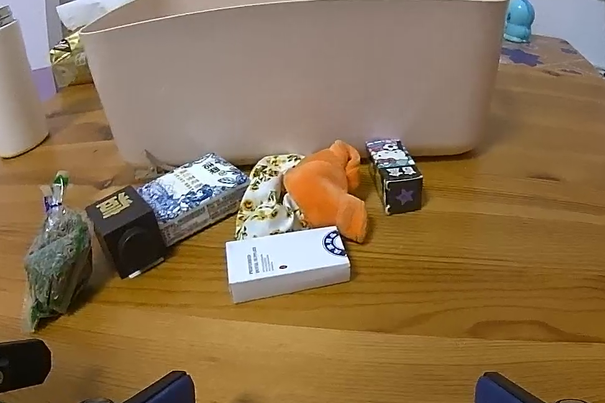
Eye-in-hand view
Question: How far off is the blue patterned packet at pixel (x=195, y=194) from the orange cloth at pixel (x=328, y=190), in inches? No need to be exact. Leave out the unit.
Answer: 3

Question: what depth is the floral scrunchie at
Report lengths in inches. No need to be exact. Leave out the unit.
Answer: 10

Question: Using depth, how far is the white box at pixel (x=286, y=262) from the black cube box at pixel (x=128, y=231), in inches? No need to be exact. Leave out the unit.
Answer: 3

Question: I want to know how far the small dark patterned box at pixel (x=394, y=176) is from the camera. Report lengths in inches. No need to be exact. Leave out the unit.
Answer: 10

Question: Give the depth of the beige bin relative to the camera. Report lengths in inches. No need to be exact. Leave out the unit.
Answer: 10

